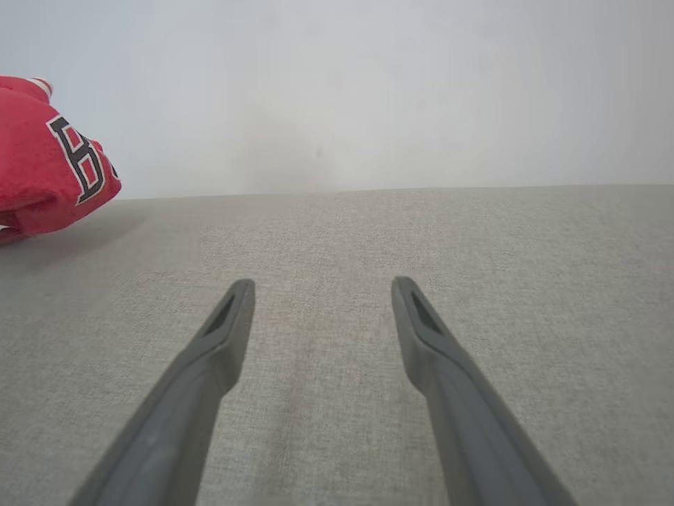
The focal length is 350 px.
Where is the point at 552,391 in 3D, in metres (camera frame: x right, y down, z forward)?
(0.094, 0.060, 0.143)

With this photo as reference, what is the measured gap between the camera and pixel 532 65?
0.427m

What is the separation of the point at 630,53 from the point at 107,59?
26.94 inches

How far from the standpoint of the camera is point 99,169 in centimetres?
29.2

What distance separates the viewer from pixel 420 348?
0.084 metres

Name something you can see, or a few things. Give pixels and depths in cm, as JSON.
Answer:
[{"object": "pale wall", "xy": [378, 85], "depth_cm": 46.7}]

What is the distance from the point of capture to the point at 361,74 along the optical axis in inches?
18.30

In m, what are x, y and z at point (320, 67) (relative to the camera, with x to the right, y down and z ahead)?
(-0.021, -0.244, 0.468)

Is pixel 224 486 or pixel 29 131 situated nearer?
pixel 224 486

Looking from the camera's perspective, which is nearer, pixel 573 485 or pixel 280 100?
pixel 573 485

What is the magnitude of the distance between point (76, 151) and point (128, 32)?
314 mm

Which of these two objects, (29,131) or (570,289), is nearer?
(570,289)

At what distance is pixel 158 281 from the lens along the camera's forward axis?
23.8 centimetres

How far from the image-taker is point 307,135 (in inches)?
20.26

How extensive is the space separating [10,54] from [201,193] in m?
0.347

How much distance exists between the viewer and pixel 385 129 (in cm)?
49.3

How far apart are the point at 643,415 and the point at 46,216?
0.401 metres

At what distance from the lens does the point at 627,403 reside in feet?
0.444
